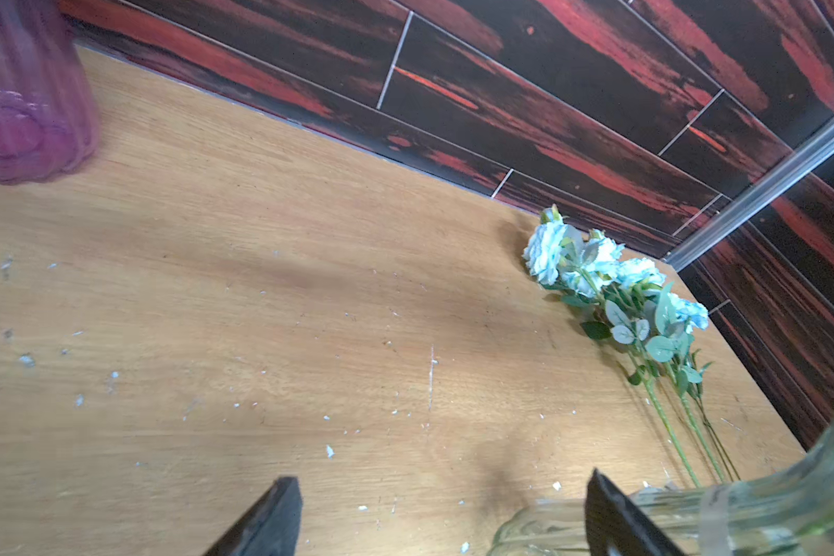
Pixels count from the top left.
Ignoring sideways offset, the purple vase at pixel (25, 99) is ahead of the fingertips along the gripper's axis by 179 mm.
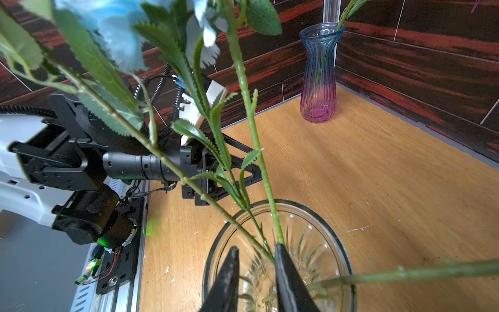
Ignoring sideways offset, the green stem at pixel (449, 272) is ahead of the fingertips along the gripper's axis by 94 mm.
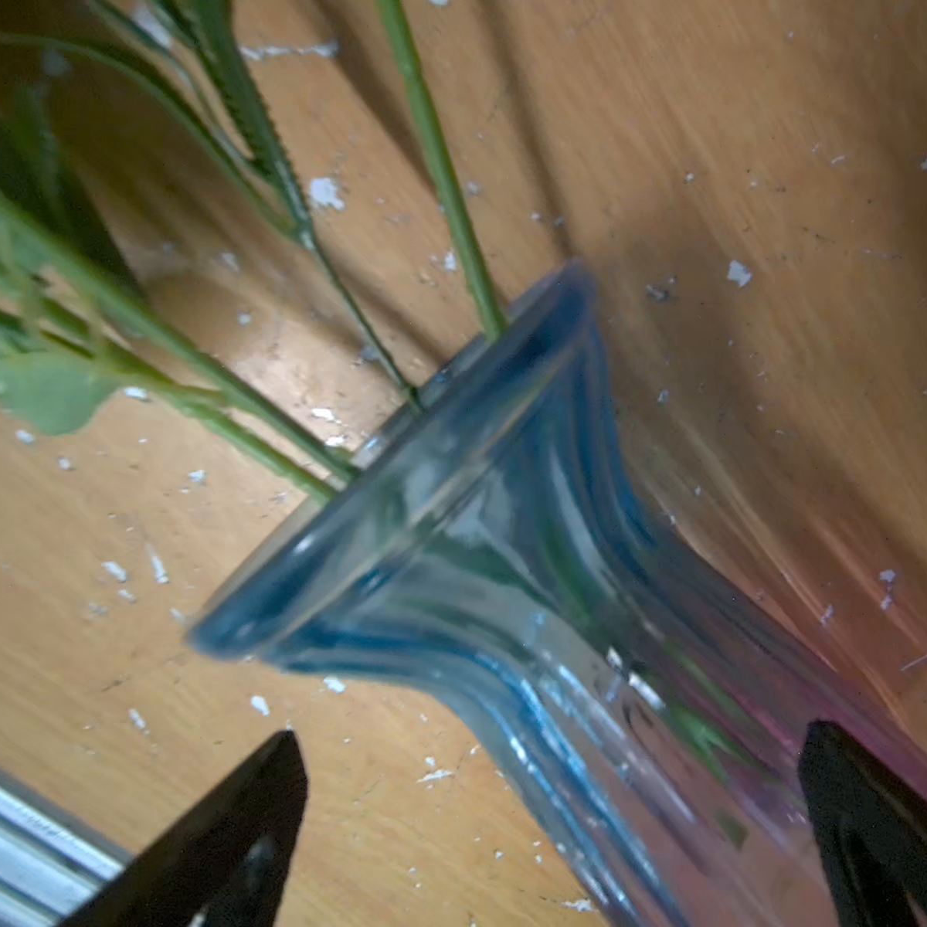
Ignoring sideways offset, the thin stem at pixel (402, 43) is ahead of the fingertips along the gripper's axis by 95 mm.
